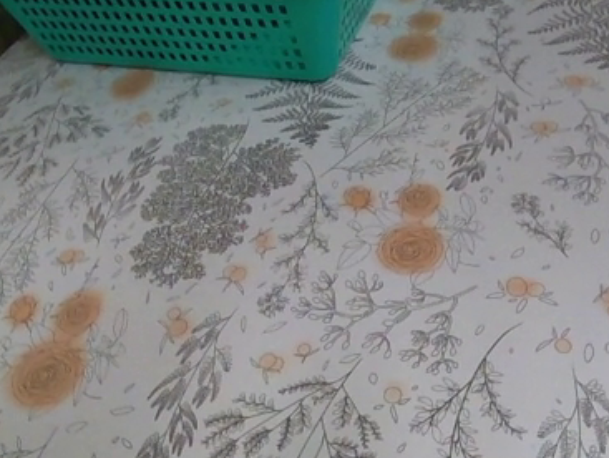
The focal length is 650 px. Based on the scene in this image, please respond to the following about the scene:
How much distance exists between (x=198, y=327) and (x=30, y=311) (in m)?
0.112

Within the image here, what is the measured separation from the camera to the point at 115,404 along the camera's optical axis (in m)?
0.341

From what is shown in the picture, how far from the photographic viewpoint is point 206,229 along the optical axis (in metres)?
0.420

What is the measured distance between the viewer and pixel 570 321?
328mm

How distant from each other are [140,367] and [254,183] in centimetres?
15.1

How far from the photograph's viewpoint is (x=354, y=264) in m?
0.379

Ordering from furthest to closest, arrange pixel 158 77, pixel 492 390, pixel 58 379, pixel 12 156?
pixel 158 77 > pixel 12 156 > pixel 58 379 > pixel 492 390

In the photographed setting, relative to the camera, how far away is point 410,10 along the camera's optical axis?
1.853 ft

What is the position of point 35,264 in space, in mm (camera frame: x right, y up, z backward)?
(-176, -24, -425)

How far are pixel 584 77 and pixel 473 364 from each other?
0.256m

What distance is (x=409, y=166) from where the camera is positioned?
0.429 meters

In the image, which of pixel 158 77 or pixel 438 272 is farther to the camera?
pixel 158 77

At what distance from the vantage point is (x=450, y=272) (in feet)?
1.191

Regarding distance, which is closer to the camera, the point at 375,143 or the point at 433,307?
the point at 433,307

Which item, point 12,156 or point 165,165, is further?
point 12,156

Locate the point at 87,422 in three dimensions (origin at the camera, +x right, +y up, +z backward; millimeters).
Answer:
(-114, -101, -335)

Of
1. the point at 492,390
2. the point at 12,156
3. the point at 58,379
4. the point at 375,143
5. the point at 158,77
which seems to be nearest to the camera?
the point at 492,390

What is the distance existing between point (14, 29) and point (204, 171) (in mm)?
371

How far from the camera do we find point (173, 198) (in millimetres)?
447

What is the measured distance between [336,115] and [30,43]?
347 millimetres

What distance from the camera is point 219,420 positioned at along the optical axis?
1.059 feet

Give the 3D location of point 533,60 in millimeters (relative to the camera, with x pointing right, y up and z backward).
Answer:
(173, 127, -488)

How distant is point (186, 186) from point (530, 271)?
235 millimetres
